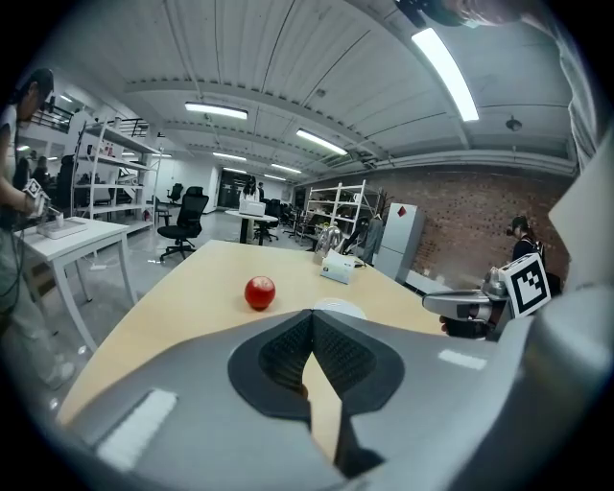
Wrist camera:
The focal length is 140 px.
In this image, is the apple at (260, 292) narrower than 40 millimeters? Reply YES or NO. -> NO
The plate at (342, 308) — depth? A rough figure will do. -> approximately 402 millimeters
